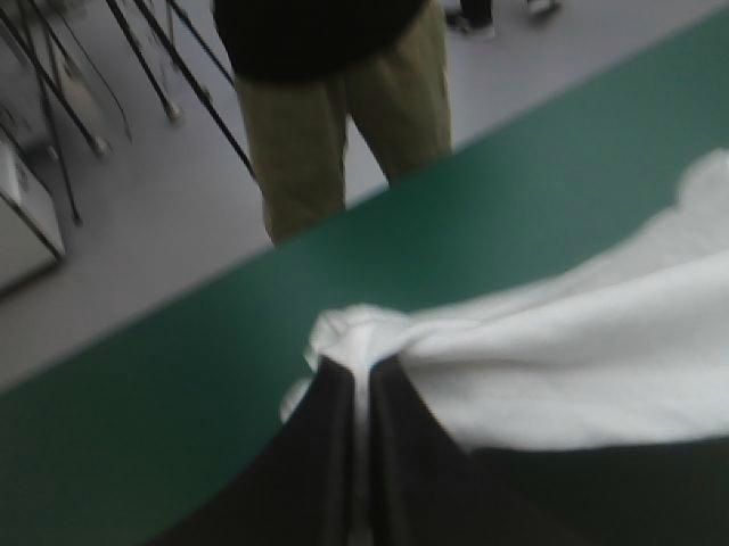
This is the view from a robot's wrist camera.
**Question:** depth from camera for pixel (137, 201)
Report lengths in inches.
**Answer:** 92 in

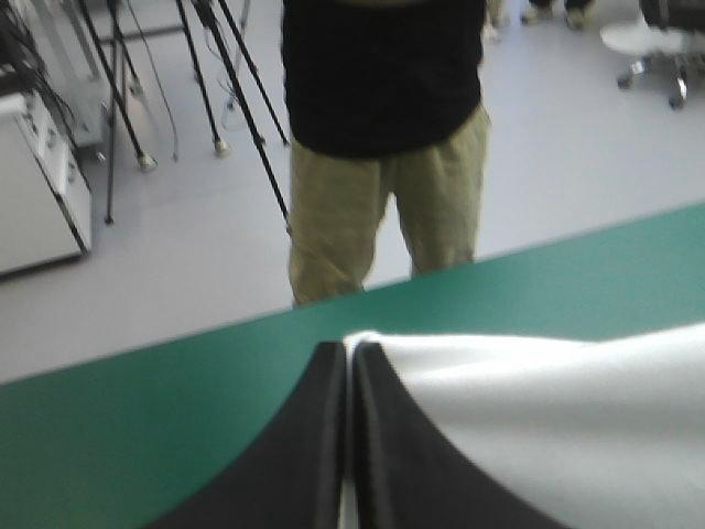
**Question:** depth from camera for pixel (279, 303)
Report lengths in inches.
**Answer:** 75 in

